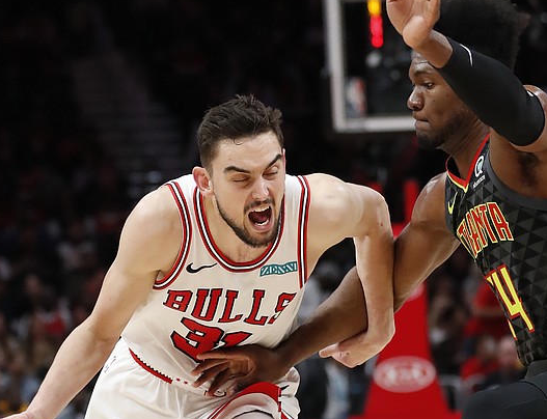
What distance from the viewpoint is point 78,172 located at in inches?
602

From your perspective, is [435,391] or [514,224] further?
[435,391]

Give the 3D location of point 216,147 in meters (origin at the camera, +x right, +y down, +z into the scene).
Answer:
(-0.19, -0.21, 4.22)

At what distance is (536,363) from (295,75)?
1286 cm

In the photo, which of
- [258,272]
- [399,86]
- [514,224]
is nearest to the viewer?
[514,224]

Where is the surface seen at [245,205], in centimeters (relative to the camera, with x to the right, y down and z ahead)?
(-9, -1, 420)

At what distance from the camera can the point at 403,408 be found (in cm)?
903

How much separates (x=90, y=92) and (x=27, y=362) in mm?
6656

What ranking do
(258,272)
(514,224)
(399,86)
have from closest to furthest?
(514,224), (258,272), (399,86)

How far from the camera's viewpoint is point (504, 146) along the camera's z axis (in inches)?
144

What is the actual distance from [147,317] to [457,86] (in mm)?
1646

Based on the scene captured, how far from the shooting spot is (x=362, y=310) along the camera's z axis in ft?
16.1

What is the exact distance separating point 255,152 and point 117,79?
43.2 ft

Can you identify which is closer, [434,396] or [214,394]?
[214,394]

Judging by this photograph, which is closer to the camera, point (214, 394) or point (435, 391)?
point (214, 394)

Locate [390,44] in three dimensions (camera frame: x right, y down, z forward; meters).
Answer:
(0.80, -1.13, 8.62)

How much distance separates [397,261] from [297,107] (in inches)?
453

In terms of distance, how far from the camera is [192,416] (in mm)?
4542

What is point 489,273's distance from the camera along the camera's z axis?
3939mm

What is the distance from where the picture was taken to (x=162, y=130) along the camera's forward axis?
16680 millimetres

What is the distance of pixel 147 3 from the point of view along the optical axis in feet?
57.3

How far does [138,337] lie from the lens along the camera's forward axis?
183 inches

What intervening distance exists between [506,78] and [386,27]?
5320 mm
